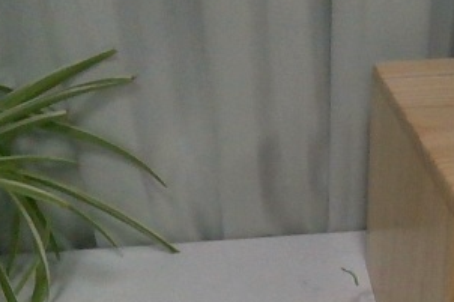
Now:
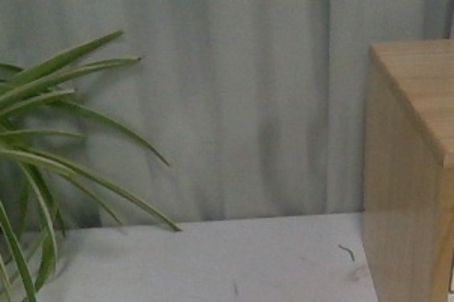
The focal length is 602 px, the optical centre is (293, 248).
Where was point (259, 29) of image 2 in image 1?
[257, 45]
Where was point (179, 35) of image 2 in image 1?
[174, 52]
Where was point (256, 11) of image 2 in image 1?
[254, 27]
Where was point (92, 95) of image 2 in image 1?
[85, 115]
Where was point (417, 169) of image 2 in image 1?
[426, 209]
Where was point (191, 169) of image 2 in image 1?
[189, 188]
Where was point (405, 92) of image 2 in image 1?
[412, 124]
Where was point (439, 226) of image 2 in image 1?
[451, 276]
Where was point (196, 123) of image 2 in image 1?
[193, 142]
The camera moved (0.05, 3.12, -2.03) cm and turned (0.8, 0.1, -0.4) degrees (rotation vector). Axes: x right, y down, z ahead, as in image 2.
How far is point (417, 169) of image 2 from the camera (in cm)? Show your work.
Same point in image 1: (426, 209)
Lens distortion: small
Without the rotation = (426, 209) rotated by (-0.8, -0.1, 0.4) degrees = (425, 218)
Shift in y = 218 - 169 = 49 px
Pixels from centre = 218 - 248 = -30 px
Depth = (focal length * move down - pixels from centre * move ahead) / shift = (602 * 3.12 - (-30) * (-2.03)) / 49 = (1878.24 - 60.9) / 49 = 1817.34 / 49 = 37.1 cm
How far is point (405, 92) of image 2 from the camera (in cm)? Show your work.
Same point in image 1: (412, 124)
Lens distortion: small
Without the rotation = (412, 124) rotated by (-0.8, -0.1, 0.4) degrees = (411, 134)
Shift in y = 134 - 92 = 42 px
Pixels from centre = 134 - 248 = -114 px
Depth = (focal length * move down - pixels from centre * move ahead) / shift = (602 * 3.12 - (-114) * (-2.03)) / 42 = (1878.24 - 231.42) / 42 = 1646.82 / 42 = 39.2 cm
